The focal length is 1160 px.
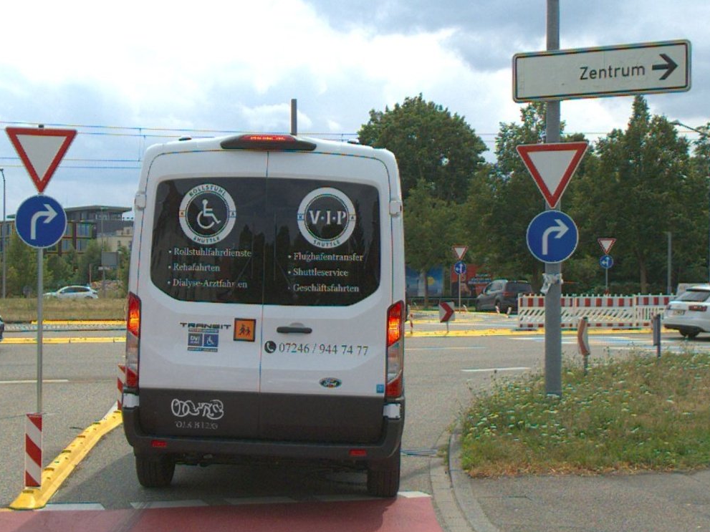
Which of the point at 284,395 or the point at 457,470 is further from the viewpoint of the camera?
the point at 457,470

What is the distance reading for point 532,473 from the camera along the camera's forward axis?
9756mm

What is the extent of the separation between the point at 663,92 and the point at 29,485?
8.73 m

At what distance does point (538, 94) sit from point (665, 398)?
3.88 metres

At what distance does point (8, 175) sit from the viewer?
13.1 metres

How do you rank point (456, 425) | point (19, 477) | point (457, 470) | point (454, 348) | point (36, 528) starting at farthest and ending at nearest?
point (454, 348) → point (456, 425) → point (457, 470) → point (19, 477) → point (36, 528)

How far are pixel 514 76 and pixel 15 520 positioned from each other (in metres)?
8.62

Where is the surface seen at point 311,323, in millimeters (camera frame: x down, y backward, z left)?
(366, -7666, 290)

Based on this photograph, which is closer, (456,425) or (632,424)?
(632,424)

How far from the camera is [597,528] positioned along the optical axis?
7.57 metres

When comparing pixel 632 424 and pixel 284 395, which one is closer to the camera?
pixel 284 395

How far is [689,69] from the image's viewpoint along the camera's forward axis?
527 inches

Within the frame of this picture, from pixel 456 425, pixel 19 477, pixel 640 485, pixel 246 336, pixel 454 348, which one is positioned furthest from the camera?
pixel 454 348

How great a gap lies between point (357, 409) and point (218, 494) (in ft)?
4.84

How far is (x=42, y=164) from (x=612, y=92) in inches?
263

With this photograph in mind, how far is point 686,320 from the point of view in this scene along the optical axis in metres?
32.2

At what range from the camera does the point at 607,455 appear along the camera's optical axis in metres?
10.2

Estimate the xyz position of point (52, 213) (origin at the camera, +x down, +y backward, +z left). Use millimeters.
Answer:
(-594, -13271, 3524)

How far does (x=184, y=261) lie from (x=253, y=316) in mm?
611

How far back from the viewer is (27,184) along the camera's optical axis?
1360 cm

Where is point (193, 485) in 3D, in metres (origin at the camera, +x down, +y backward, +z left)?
(1.62, -8.89, 1.26)

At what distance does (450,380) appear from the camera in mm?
18798

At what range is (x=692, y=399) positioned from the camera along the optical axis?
14.3 m
